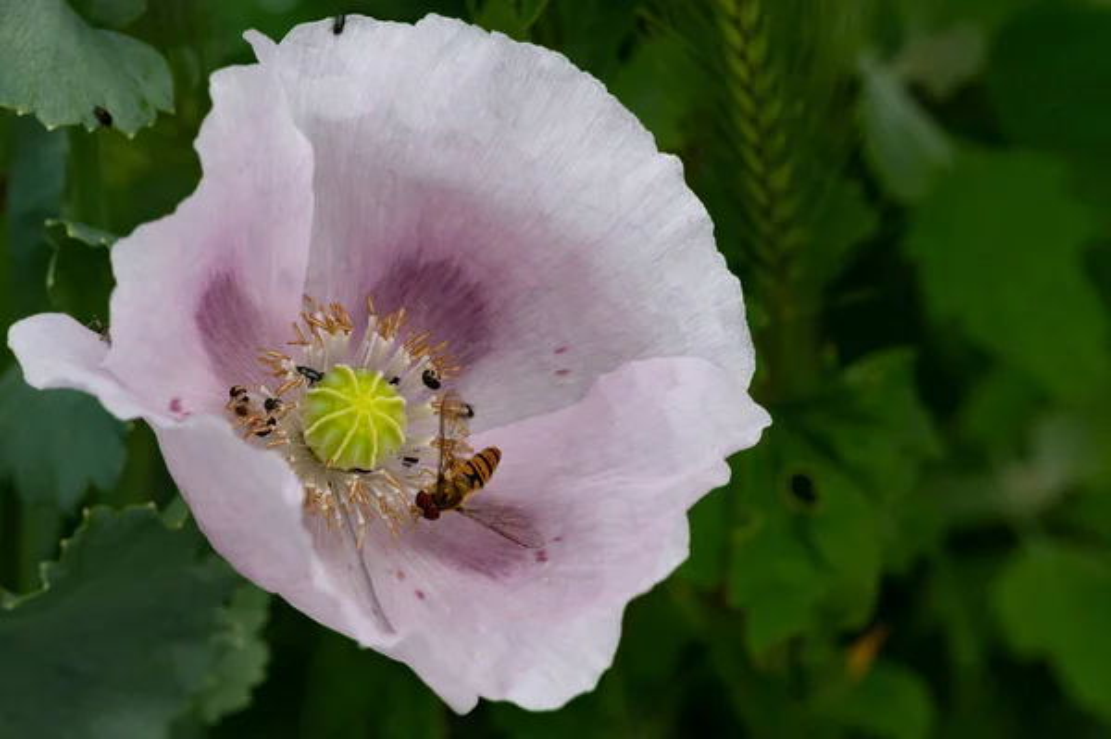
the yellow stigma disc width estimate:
1.1 cm
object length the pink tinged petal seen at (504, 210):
5.8 cm
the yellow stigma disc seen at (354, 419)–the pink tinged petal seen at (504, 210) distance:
3.2 cm
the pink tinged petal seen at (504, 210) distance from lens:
24.7 cm
